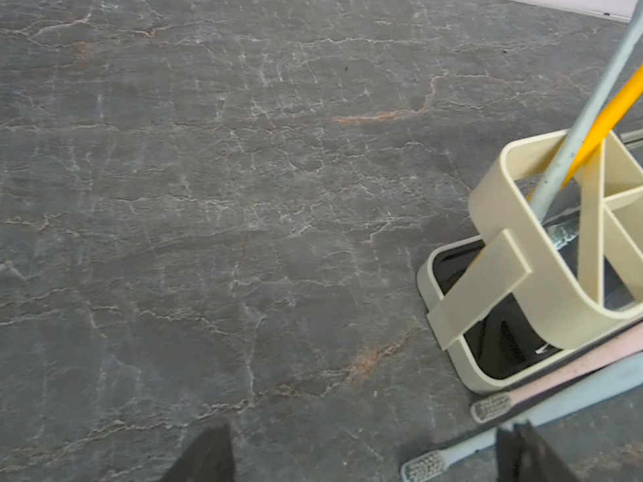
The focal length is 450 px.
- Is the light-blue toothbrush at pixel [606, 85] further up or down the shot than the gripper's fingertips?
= up
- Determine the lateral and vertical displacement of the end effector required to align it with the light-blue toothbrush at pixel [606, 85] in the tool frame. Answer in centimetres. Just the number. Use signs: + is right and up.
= (+10.7, +4.2)
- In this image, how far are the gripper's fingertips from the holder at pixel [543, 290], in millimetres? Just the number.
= 111
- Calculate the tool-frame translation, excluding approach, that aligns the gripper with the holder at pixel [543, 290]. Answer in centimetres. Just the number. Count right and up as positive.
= (+7.3, -2.2)
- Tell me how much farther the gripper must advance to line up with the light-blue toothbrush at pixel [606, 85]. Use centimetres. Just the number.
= 13.1
